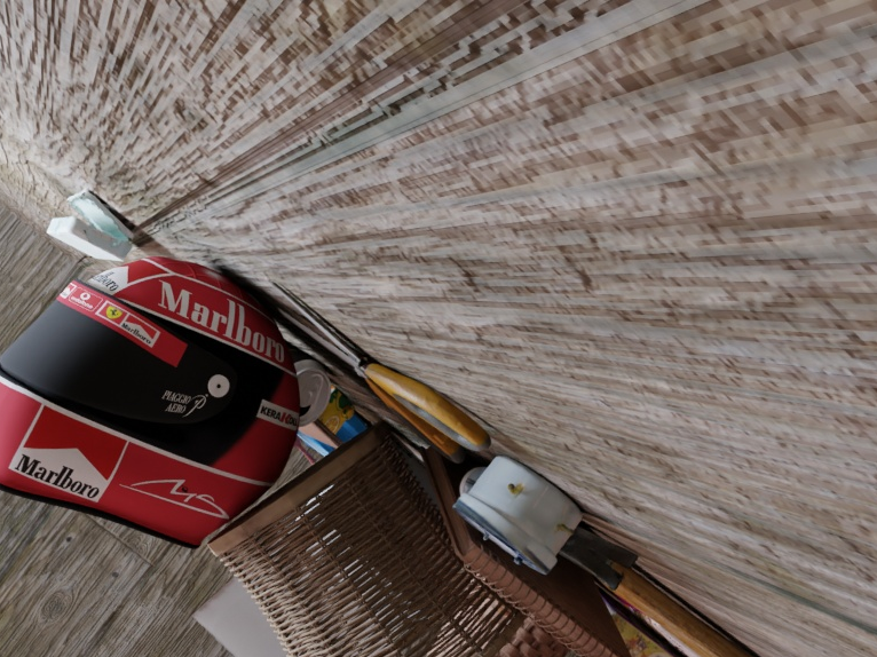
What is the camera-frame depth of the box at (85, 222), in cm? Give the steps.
Edges: (50, 220), (125, 260)
Actual size across the view ≈ 9.0 cm
Apparent size = √((125 - 50)² + (260 - 220)²) = 85 px
Focal length ≈ 1050 px
Distance = focal length · actual size / apparent size = 1050 · 9.0 / 85 = 111.2 cm
